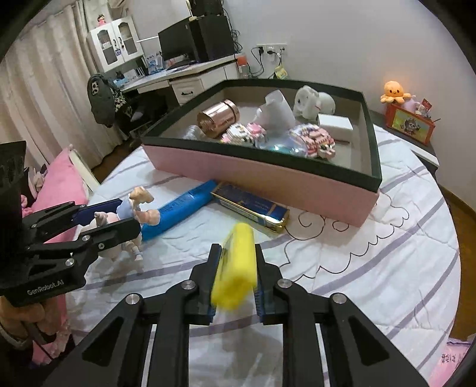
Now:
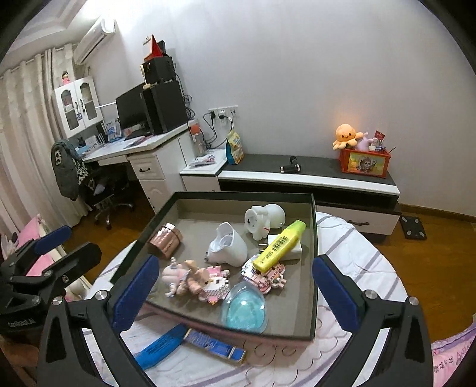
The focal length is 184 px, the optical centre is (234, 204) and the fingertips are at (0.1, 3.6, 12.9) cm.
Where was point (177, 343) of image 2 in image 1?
[201, 202]
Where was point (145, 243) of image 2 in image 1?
[192, 110]
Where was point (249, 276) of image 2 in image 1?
[296, 135]
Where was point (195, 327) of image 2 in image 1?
[229, 177]
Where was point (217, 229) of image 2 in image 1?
[266, 97]
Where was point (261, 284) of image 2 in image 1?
[307, 145]
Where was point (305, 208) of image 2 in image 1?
[355, 107]
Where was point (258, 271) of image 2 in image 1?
[306, 134]
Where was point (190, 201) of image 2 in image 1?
[238, 90]
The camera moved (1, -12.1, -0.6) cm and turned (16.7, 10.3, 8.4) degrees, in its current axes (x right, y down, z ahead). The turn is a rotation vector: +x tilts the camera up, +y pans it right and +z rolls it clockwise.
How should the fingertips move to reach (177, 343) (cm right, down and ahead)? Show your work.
Match in image 1: (201, 202)
Lens distortion: too large to triangulate
Depth by eye: about 17.7 cm
Right of the camera: about -7.3 cm
Down from the camera: about 17.8 cm
Offset = (right, down, depth) - fingertips = (-7.3, 17.8, 17.7) - (0.1, 3.6, 12.9) = (-7.4, 14.2, 4.8) cm
Between the fingers? no
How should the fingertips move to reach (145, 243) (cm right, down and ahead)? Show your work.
Match in image 1: (192, 110)
Lens distortion: too large to triangulate
Depth by eye: about 29.1 cm
Right of the camera: about -15.6 cm
Down from the camera: about 6.9 cm
Offset = (right, down, depth) - fingertips = (-15.6, 6.9, 29.1) - (0.1, 3.6, 12.9) = (-15.7, 3.3, 16.2) cm
Between the fingers? no
